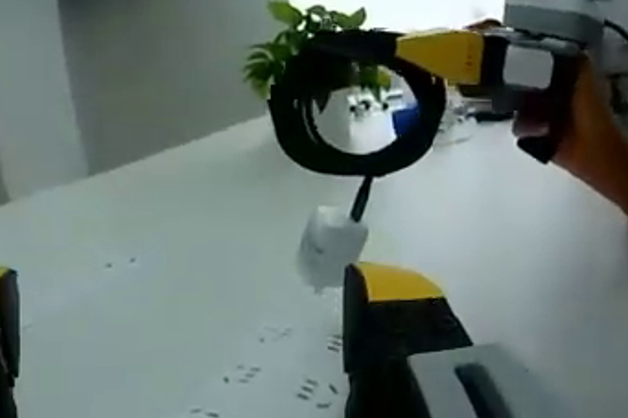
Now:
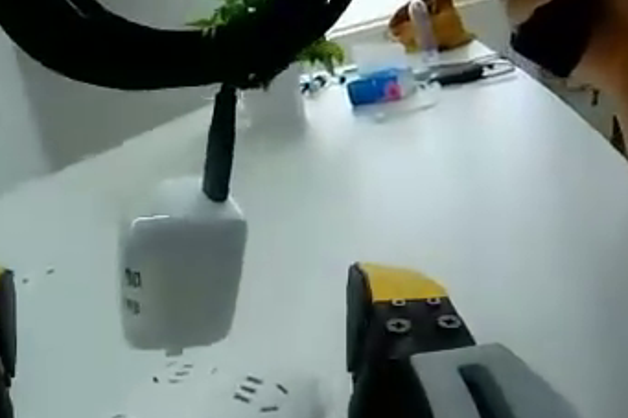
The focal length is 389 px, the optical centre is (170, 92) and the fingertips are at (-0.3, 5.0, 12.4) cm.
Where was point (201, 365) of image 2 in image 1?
[266, 368]
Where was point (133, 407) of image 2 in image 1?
[209, 402]
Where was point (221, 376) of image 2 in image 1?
[284, 378]
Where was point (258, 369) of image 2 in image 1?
[314, 372]
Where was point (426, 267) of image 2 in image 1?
[425, 269]
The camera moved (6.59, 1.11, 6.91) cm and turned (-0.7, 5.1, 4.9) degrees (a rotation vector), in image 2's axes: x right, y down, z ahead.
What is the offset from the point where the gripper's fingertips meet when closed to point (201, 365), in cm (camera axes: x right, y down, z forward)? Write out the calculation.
Match in image 1: (266, 368)
Lens distortion: too large to triangulate
Depth by eye ≈ 19.6 cm
Right of the camera ≈ 1.9 cm
Down from the camera ≈ 16.8 cm
From the fingertips = (right, down, depth) - fingertips = (1.9, 16.8, 19.6) - (-0.3, 5.0, 12.4) = (2.2, 11.8, 7.2) cm
Between the fingers? no
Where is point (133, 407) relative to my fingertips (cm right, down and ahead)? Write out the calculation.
Match in image 1: (209, 402)
Lens distortion: too large to triangulate
Depth by eye ≈ 16.6 cm
Right of the camera ≈ -2.1 cm
Down from the camera ≈ 17.8 cm
From the fingertips = (right, down, depth) - fingertips = (-2.1, 17.8, 16.6) - (-0.3, 5.0, 12.4) = (-1.8, 12.8, 4.2) cm
Between the fingers? no
